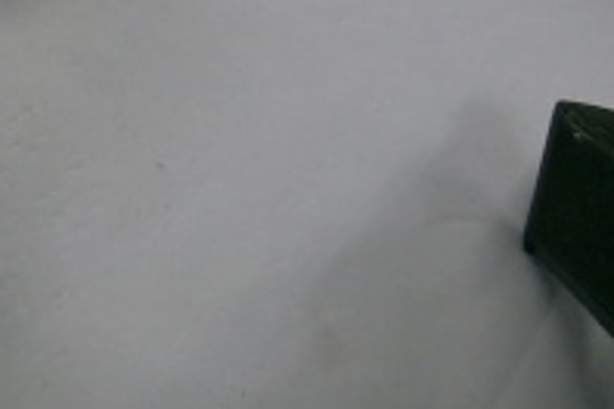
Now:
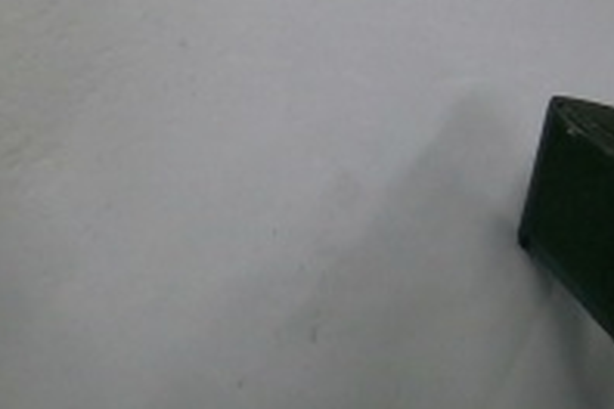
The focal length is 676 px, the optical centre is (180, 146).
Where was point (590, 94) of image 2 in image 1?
out of view
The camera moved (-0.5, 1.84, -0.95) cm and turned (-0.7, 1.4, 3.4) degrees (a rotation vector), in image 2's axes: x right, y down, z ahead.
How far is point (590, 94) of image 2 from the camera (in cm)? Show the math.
Match in image 1: out of view, so can't triangulate
Depth by eye ~ 11.0 cm
